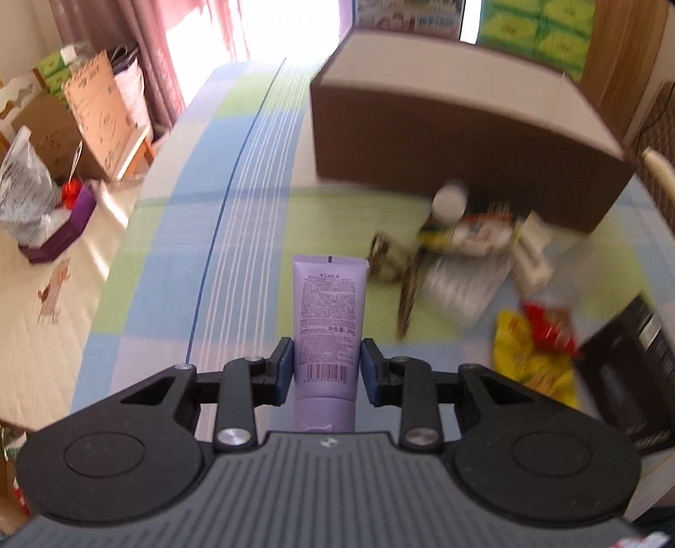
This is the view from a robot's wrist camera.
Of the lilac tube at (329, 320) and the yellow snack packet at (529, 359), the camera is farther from the yellow snack packet.
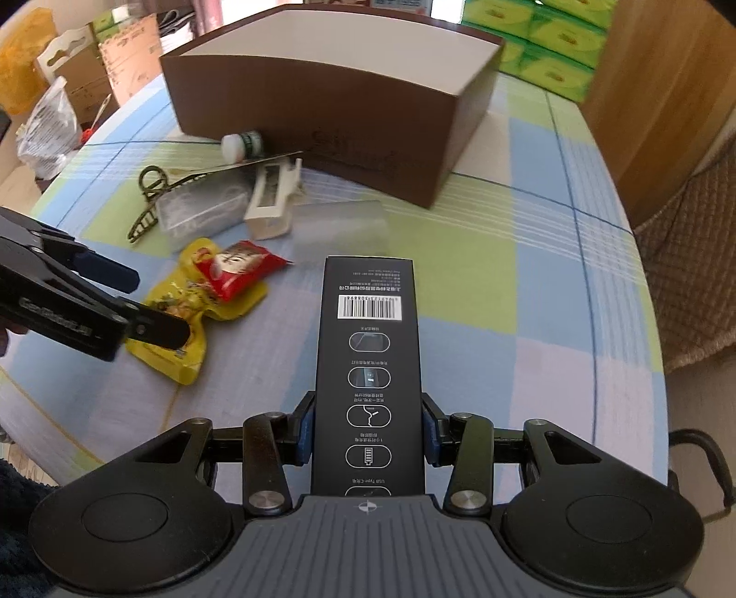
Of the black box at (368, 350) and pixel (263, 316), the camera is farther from pixel (263, 316).
